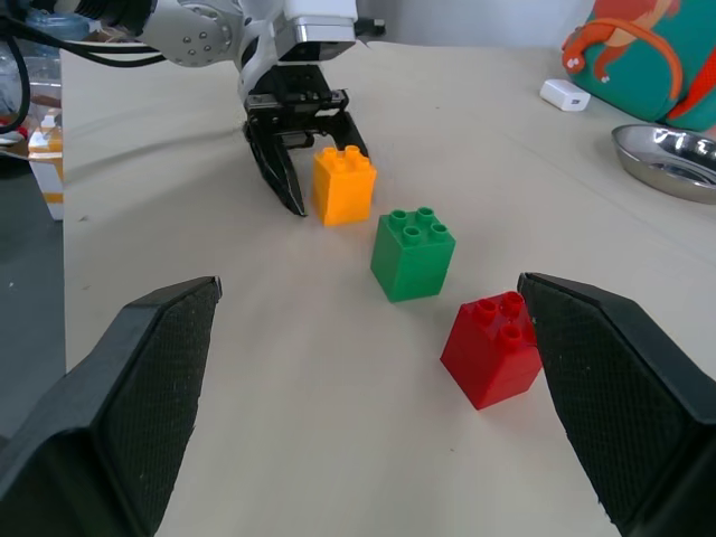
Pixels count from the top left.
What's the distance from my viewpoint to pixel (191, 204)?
29.5 cm
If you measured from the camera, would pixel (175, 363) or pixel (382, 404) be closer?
pixel (175, 363)
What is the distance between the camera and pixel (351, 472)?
16.9 cm
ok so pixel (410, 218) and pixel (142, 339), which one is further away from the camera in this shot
pixel (410, 218)
